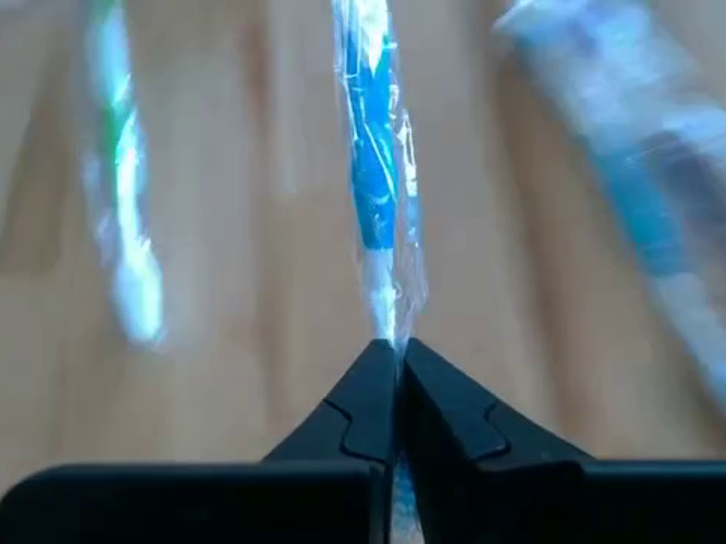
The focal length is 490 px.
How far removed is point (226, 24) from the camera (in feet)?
0.729

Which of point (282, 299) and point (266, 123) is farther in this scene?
point (266, 123)

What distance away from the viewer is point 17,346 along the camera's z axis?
18.7 centimetres

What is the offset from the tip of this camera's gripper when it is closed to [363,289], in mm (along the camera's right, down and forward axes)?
(-9, -12, 72)

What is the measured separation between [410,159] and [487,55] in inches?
2.29

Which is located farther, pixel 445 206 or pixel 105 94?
pixel 105 94

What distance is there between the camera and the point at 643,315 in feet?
0.560

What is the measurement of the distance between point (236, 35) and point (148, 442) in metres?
0.175

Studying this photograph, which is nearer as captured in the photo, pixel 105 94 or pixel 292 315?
pixel 292 315

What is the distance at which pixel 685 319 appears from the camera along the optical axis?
0.166 m

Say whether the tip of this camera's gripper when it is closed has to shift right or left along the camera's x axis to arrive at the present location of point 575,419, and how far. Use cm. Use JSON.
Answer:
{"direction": "right", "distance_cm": 6.1}

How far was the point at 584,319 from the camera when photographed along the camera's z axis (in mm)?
172

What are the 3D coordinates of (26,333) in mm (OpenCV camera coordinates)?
(-131, 24, 188)

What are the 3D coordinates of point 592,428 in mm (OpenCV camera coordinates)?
(75, 52, 162)

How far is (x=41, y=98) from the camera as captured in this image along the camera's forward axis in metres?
0.219

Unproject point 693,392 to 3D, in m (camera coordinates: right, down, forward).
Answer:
(0.109, 0.040, 0.162)

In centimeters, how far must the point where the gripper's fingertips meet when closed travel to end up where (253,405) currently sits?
8.5

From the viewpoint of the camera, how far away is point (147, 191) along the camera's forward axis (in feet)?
0.659

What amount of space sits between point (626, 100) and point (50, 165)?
0.784 feet

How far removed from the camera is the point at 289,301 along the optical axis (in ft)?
0.601

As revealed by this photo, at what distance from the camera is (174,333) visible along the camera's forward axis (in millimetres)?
183

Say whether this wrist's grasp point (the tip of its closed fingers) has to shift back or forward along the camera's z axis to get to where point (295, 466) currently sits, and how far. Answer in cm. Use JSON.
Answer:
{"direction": "back", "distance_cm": 7.4}

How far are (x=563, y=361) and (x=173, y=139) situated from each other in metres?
0.177

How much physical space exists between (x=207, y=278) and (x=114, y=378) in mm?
50

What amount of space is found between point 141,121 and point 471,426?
0.661ft
